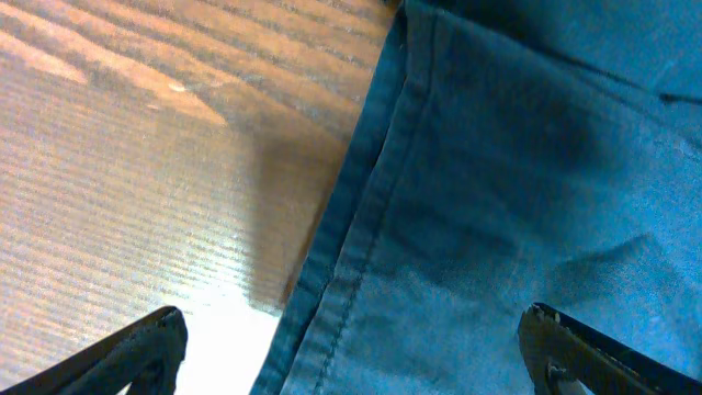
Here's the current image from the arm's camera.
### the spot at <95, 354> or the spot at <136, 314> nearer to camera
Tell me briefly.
The spot at <95, 354>.

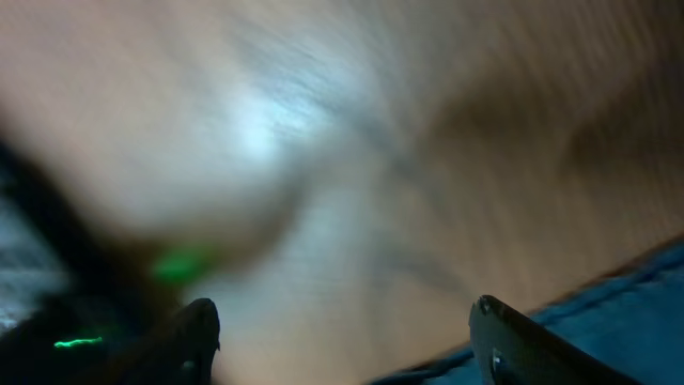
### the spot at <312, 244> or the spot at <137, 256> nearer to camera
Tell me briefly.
The spot at <312, 244>.

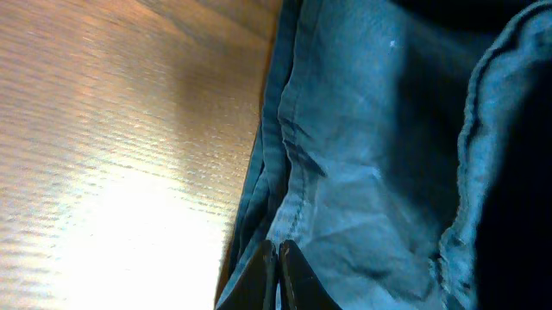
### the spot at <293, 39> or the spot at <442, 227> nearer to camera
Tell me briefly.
The spot at <293, 39>.

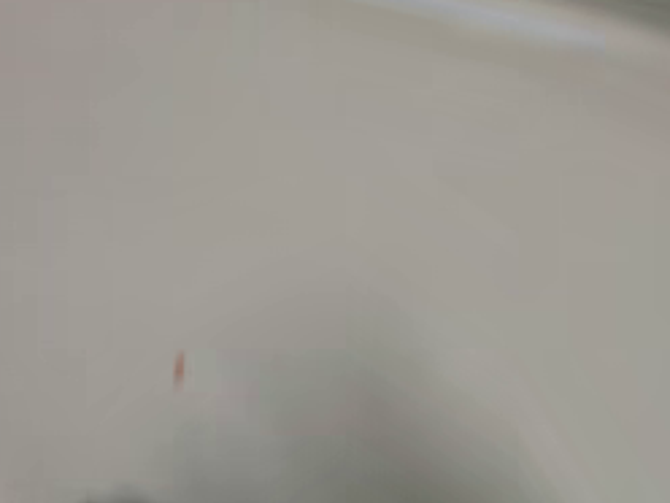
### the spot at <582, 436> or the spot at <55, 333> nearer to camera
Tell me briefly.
The spot at <582, 436>.

